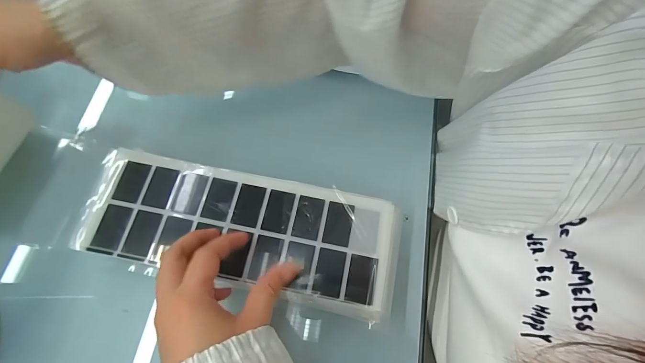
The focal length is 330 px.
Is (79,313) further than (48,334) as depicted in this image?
Yes

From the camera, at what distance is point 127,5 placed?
0.24 metres

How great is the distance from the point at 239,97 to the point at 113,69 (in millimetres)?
125

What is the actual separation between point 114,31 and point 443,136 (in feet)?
1.06

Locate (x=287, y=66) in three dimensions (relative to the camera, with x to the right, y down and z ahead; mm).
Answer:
(-31, -104, 295)

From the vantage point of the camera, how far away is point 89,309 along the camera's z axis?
0.47 m

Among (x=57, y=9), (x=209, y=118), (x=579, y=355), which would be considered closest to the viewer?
(x=579, y=355)

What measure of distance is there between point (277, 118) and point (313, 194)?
0.12 m

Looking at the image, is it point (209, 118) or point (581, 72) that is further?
point (209, 118)

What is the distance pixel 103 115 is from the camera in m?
0.41

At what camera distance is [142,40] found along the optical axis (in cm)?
25.7

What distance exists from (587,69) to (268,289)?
0.24m

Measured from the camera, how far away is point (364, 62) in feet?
0.95

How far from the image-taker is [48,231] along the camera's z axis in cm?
37.0

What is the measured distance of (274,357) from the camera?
20.6cm

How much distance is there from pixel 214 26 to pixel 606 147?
10.67 inches

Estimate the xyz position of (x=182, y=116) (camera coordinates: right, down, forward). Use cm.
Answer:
(-16.1, -7.4, 37.3)

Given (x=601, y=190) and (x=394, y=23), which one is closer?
(x=601, y=190)

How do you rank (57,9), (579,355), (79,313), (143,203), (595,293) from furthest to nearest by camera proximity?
1. (79,313)
2. (143,203)
3. (57,9)
4. (595,293)
5. (579,355)

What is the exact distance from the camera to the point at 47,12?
0.23m

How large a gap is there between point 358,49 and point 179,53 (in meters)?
0.15

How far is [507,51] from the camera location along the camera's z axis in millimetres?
231

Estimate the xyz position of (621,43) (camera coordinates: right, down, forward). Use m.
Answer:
(0.156, -0.072, 0.170)
